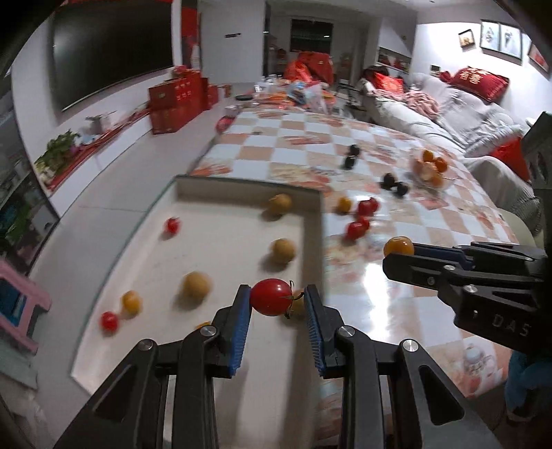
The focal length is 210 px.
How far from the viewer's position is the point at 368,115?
218.6cm

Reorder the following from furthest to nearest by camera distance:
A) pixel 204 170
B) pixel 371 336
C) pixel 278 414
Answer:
1. pixel 204 170
2. pixel 371 336
3. pixel 278 414

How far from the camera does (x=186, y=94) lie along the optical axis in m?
1.79

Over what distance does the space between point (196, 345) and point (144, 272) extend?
18.1cm

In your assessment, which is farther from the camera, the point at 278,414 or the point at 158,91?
the point at 158,91

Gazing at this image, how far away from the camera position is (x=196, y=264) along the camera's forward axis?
216 mm

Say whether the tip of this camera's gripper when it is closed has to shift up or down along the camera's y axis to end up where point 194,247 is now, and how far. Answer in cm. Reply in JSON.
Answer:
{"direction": "up", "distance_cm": 2.2}

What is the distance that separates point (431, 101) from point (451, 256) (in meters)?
2.30

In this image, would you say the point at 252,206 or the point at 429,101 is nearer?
the point at 252,206

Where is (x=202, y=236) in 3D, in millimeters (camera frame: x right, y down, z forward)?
(-90, 0, 243)

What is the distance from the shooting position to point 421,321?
7.23 inches

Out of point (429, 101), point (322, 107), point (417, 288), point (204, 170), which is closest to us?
point (417, 288)

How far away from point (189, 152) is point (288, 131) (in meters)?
1.36

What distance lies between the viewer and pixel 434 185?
13.81 inches

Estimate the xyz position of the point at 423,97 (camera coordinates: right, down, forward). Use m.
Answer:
(1.449, -1.385, 1.418)

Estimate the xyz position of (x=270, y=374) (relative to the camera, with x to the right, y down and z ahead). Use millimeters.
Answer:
(-6, 112, 147)

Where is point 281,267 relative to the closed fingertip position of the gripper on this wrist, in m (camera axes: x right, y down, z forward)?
(0.004, -0.002, 0.090)

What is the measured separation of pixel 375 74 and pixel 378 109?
32.89 inches

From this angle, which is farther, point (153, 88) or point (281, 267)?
point (153, 88)

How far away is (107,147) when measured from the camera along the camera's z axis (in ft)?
4.12

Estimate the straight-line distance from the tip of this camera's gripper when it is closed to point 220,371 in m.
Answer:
0.07

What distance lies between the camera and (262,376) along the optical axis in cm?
14.5

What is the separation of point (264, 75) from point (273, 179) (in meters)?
4.88

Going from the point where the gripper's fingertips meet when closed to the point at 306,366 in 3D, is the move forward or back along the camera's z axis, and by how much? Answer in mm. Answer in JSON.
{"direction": "forward", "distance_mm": 23}

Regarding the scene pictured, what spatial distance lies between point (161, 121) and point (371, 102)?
2.36m

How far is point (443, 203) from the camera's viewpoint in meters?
0.34

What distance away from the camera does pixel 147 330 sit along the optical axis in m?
0.16
